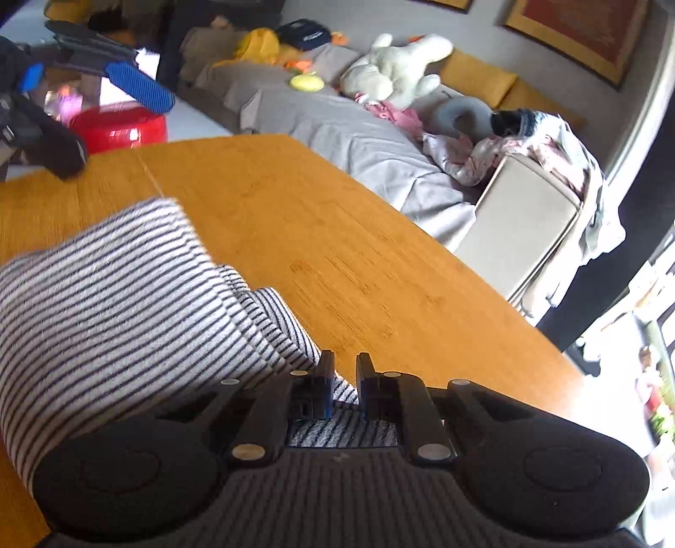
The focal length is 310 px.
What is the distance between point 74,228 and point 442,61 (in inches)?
68.77

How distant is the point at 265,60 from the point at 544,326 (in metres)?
2.138

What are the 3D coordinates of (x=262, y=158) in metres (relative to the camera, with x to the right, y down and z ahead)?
(-0.110, -0.178, 0.403)

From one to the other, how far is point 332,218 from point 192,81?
202.7 centimetres

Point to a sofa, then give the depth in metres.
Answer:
[359, 139], 0.975 metres

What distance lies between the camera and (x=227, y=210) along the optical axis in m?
0.292

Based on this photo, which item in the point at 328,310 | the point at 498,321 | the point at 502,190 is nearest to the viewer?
the point at 328,310

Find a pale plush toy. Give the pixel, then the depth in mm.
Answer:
(396, 67), 1247 mm

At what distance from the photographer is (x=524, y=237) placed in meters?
0.708

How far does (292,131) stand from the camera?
1.140 metres

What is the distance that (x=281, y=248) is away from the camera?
278 mm

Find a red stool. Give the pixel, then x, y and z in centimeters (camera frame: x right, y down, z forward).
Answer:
(120, 128), at (-43.6, -31.0, 44.9)

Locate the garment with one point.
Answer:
(127, 303)

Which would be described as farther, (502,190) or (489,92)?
(489,92)

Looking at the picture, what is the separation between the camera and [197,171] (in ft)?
1.074

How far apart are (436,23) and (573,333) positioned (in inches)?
71.41

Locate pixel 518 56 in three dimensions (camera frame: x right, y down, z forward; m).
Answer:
(0.908, -1.175, 1.090)

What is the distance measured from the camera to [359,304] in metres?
0.261

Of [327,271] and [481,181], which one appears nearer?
[327,271]

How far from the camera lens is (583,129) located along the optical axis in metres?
1.009

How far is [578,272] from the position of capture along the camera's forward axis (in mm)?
992

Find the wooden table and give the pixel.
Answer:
(337, 236)
